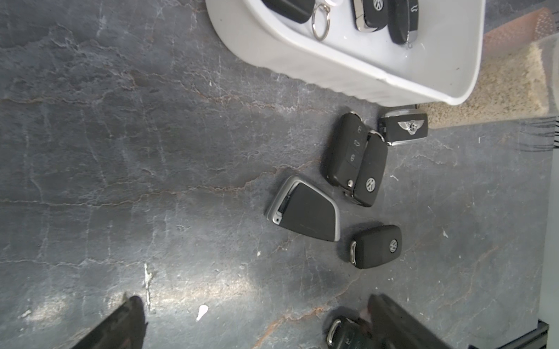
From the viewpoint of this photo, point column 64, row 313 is 12.5 cm away.
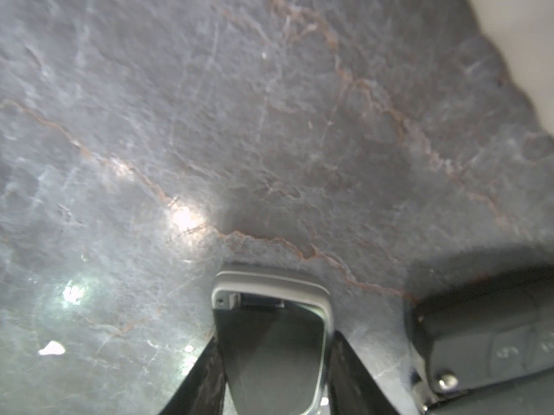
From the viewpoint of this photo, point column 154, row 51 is 6.1 cm away.
